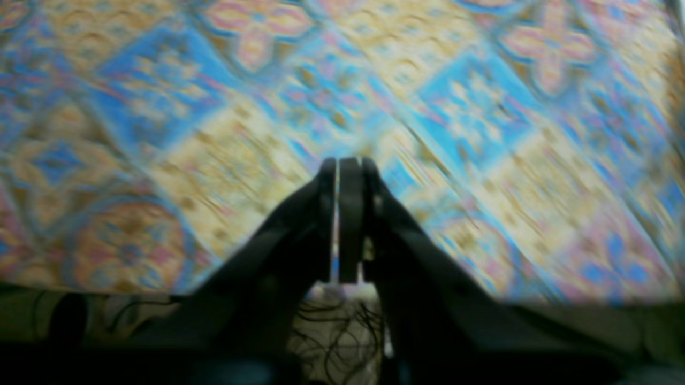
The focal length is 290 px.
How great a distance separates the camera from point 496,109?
0.235m

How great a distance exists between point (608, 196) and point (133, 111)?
380mm

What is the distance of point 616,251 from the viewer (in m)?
0.227

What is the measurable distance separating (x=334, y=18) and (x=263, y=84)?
3.14 inches

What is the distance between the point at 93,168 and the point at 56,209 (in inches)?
1.57

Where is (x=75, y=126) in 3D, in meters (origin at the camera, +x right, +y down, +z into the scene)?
(-0.208, -0.052, 0.218)

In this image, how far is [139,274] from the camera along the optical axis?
21.0cm

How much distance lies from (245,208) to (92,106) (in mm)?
143

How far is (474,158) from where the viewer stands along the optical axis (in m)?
0.230

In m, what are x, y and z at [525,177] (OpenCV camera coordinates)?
(0.140, -0.014, 0.230)

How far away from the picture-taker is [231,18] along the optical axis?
23.1cm

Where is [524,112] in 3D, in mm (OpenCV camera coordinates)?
(143, -68, 236)

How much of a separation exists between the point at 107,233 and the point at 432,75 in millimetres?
276

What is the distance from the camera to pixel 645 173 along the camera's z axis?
0.774 feet

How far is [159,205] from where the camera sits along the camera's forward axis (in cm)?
21.5

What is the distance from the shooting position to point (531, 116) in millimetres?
236

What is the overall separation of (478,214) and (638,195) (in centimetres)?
13.7

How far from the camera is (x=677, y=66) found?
9.82 inches
